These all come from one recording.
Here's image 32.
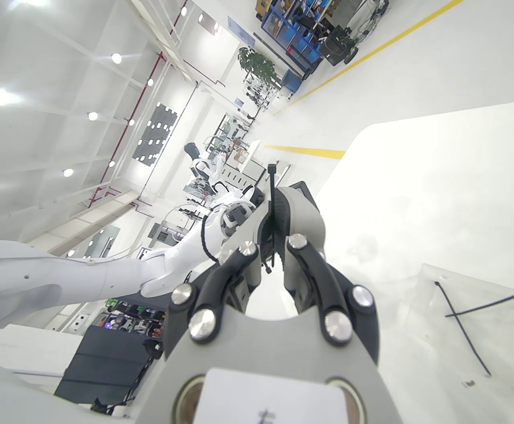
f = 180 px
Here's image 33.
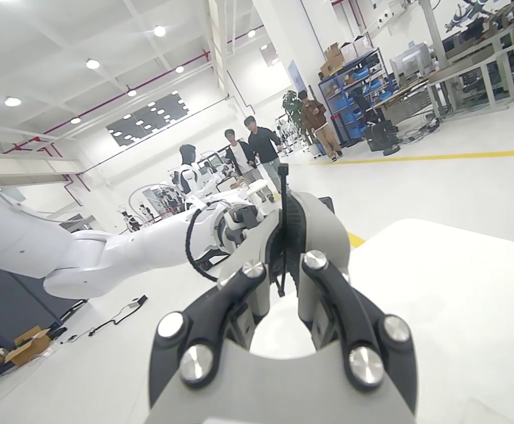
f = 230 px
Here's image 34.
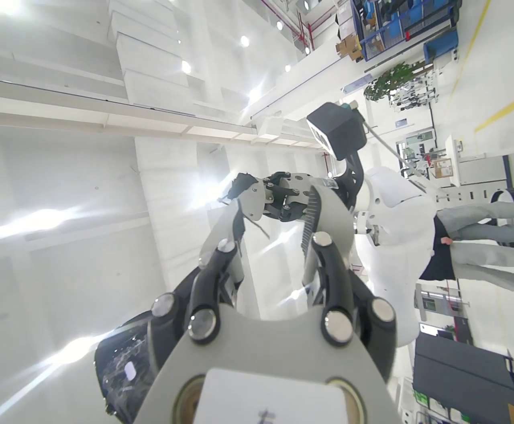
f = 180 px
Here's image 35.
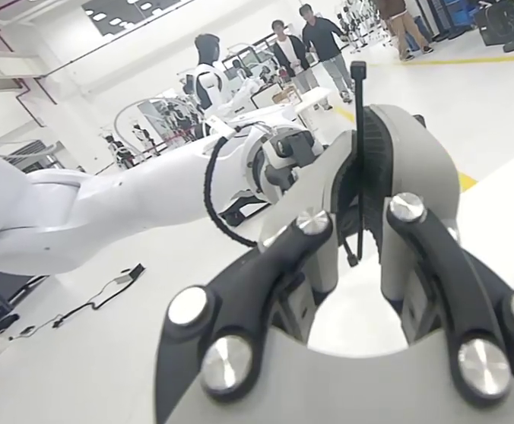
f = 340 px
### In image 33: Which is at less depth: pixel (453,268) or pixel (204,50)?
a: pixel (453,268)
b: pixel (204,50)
a

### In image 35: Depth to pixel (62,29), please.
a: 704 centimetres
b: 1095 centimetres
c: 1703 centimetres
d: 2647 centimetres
a

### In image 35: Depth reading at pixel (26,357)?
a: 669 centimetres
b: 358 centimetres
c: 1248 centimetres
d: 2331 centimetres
b

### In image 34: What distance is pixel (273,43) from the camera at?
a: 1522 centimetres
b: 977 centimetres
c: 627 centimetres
c

